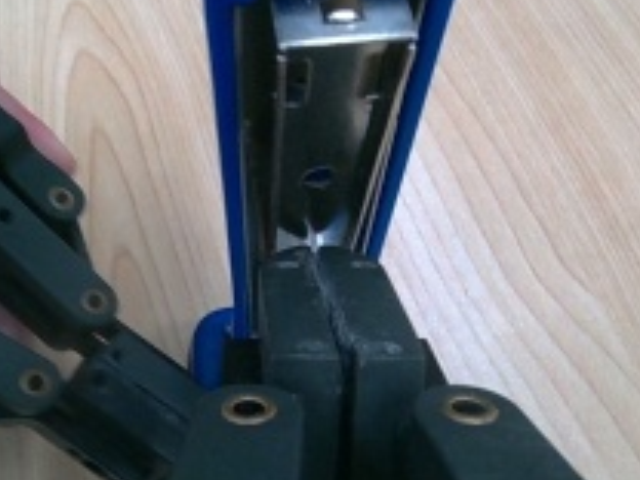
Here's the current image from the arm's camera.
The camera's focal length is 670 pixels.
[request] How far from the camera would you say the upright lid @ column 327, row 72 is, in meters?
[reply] About 0.078 meters.
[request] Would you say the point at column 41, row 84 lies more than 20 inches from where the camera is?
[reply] No.
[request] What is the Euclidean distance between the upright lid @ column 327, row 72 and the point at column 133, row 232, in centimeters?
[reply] About 13.4 centimeters.
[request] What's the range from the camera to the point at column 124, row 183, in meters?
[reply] About 0.208 meters.
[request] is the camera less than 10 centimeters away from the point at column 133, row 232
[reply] No.
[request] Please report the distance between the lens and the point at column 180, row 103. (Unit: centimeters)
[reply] About 22.8 centimeters.
